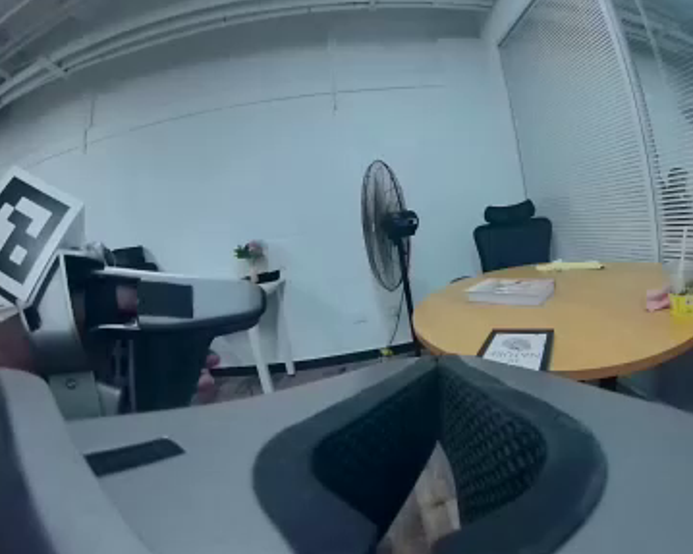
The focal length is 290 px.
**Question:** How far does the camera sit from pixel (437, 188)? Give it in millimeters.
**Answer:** 2014 mm.

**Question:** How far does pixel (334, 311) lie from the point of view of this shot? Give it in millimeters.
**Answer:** 2293 mm.

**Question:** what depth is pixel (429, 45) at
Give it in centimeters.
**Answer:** 187.0 cm.

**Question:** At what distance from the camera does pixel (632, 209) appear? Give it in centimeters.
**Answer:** 83.1 cm.

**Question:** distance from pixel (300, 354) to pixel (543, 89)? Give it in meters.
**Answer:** 2.543 m.

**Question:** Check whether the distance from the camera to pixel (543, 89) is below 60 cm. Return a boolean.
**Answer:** False

